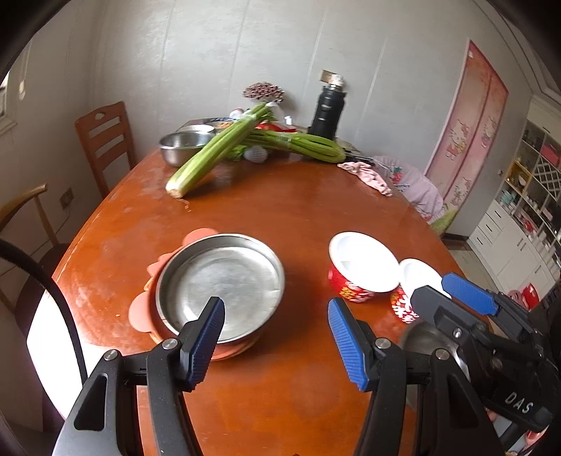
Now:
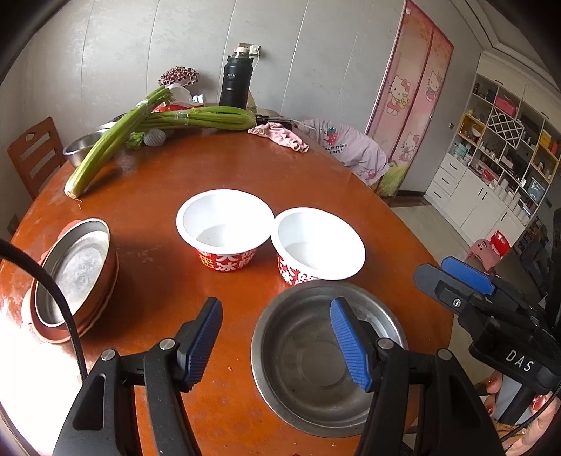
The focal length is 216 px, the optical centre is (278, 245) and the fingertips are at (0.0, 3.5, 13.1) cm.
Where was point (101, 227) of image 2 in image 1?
[246, 243]
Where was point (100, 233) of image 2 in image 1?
[244, 250]
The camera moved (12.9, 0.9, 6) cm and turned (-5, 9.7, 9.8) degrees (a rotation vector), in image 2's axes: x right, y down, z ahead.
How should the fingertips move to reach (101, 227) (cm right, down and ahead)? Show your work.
In image 1: (246, 243)
Lens distortion: too large to triangulate
Depth by eye ≈ 18.4 cm
Right of the camera ≈ -20.2 cm
Down from the camera ≈ -2.1 cm
From the fingertips = (right, down, depth) − fingertips = (-20.2, -2.1, 18.4) − (0.0, 3.5, 13.1) = (-20.2, -5.6, 5.3) cm
Between the fingers? no
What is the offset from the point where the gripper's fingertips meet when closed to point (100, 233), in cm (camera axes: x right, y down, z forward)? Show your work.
In image 1: (244, 250)
Lens distortion: too large to triangulate
Depth by eye ≈ 18.8 cm
Right of the camera ≈ -20.7 cm
Down from the camera ≈ -1.4 cm
From the fingertips = (right, down, depth) − fingertips = (-20.7, -1.4, 18.8) − (0.0, 3.5, 13.1) = (-20.7, -4.9, 5.7) cm
Between the fingers? no
